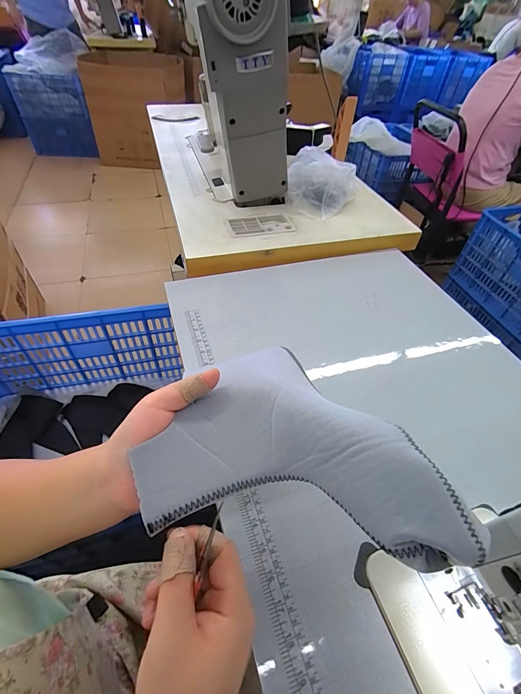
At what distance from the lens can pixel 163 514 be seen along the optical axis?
0.716 ft

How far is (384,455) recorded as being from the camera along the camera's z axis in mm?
200

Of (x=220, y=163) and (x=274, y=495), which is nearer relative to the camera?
(x=274, y=495)

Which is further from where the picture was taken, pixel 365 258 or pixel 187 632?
pixel 365 258

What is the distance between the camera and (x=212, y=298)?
2.174 ft

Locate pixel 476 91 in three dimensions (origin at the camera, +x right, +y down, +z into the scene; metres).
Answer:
(0.973, -1.149, 1.458)

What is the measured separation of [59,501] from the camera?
0.249 meters

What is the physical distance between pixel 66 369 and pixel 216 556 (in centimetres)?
83.0

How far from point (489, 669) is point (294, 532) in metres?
0.199

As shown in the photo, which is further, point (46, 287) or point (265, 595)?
point (46, 287)

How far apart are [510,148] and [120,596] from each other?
2007 millimetres

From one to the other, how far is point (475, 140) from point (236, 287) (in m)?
1.485

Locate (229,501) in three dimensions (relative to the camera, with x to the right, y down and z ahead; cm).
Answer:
(-3.5, 17.7, 37.2)

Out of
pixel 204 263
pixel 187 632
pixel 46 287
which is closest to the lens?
pixel 187 632

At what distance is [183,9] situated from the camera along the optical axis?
80.2cm

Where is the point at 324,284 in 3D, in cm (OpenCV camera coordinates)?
(13.3, -13.1, 67.8)

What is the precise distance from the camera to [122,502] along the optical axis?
9.30 inches

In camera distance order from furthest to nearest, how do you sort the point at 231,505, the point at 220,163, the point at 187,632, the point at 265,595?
the point at 220,163
the point at 231,505
the point at 265,595
the point at 187,632

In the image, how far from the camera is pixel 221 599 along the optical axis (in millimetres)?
198

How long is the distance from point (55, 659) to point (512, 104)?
6.635 feet

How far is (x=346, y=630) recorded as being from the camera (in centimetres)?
30.2

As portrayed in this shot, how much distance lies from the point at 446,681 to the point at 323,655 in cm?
10.7

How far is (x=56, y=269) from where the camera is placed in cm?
179.1
